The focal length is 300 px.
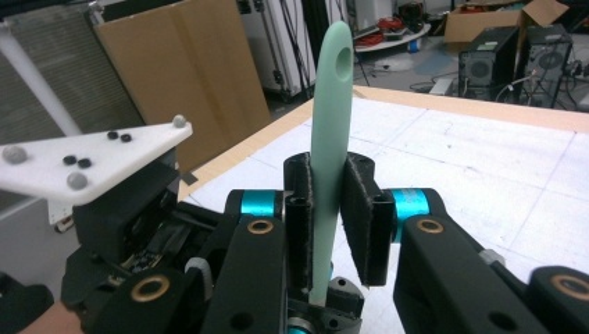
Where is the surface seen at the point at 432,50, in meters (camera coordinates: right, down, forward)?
(1.221, -1.021, 2.655)

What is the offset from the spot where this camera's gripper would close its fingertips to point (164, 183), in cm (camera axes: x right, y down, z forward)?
(-7.2, 0.2, 3.5)

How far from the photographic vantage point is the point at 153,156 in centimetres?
13.5

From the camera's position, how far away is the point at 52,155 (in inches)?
5.01

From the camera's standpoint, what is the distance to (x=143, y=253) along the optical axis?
14.7cm

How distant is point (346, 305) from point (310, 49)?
144.1cm

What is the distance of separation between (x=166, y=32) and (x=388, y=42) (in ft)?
6.48

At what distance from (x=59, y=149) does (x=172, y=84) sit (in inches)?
68.87

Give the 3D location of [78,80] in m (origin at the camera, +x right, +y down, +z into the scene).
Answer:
(-1.494, -0.596, 2.069)

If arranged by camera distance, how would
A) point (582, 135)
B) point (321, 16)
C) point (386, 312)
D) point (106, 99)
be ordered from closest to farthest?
1. point (386, 312)
2. point (582, 135)
3. point (321, 16)
4. point (106, 99)

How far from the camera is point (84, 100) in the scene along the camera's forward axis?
6.955 ft

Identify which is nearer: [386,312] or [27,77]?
[386,312]

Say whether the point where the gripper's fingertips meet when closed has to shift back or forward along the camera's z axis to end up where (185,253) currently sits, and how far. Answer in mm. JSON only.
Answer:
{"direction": "forward", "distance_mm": 43}

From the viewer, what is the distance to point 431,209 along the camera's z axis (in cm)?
8.0

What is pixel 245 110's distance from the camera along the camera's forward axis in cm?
204.9

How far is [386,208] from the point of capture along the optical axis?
0.257ft

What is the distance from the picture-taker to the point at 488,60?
146.0 cm

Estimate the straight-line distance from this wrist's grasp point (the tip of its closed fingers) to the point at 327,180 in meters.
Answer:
0.01

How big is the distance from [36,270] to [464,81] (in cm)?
237.2

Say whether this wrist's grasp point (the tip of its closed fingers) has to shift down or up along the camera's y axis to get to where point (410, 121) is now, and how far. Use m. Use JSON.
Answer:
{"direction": "up", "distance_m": 0.082}

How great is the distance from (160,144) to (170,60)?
1.75 meters

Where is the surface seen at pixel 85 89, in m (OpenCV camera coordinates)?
(-1.475, -0.539, 2.110)

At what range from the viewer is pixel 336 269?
0.31 metres

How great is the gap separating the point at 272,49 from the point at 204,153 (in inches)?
35.24

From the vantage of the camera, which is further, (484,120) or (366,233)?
(484,120)

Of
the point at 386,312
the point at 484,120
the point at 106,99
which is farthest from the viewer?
the point at 106,99

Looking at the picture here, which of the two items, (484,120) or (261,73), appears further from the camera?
(261,73)
